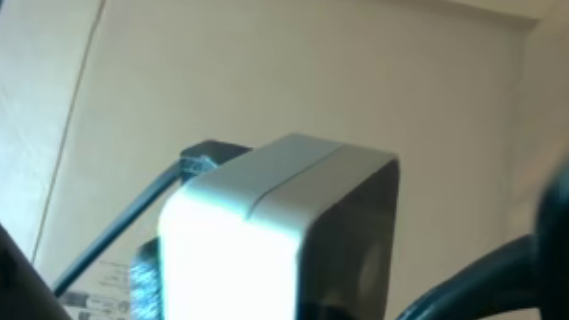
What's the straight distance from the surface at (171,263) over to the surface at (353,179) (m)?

Approximately 0.034 meters.

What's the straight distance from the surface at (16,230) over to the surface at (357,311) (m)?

Approximately 0.921 meters.

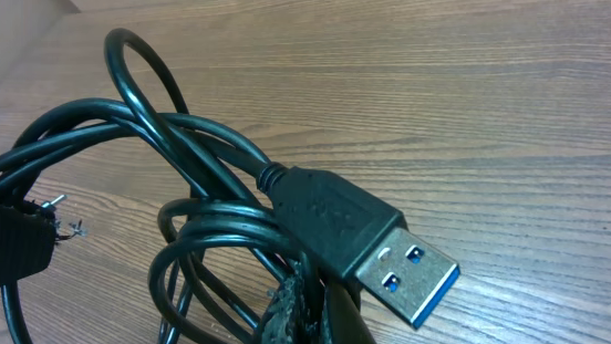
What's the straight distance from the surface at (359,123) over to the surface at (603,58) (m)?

Approximately 0.232 meters.

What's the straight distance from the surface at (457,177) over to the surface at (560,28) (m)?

Approximately 0.200 meters.

